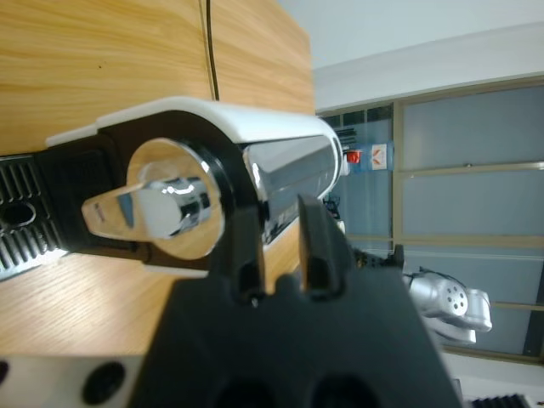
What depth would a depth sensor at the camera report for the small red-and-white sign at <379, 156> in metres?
2.0 m
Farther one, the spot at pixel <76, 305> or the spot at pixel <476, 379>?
The spot at pixel <476, 379>
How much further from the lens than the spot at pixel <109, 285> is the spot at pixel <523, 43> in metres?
1.1 m
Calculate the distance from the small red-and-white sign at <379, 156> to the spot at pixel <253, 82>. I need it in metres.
1.7 m
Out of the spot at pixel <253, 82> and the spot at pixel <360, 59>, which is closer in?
The spot at pixel <253, 82>
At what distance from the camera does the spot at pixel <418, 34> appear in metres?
1.6 m
